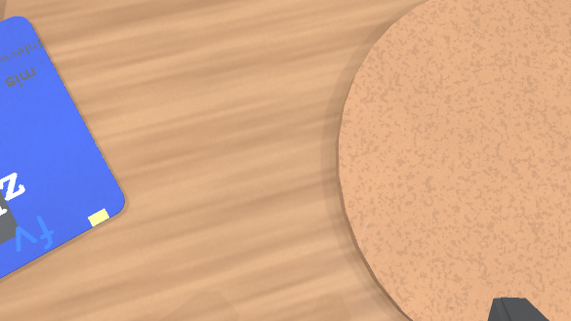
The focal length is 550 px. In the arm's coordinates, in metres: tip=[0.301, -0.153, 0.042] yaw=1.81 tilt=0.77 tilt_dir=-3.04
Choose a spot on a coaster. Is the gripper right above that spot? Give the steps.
Coaster: pixel (486, 164)
Going straight down, the gripper lands at: (230, 292)
Offset right in the picture ≈ 0.061 m
Offset up in the picture ≈ 0.030 m
Picture right, in the arm's axes = (cos(yaw), sin(yaw)) = (cos(1.81), sin(1.81)) = (-0.237, 0.972)
Picture up, in the arm's axes = (-sin(yaw), cos(yaw)) = (-0.972, -0.237)
Move = offset right × picture right + offset up × picture up = 0.061 × (-0.237, 0.972) + 0.030 × (-0.972, -0.237) = (-0.044, 0.052) m
Goal = tip + move = (0.301, -0.153) + (-0.044, 0.052) = (0.257, -0.101) m
Distance to move = √((-0.044)² + 0.052²) = 0.068 m
Lined up (within 0.02 m)? 0.068 ≥ 0.02, so no
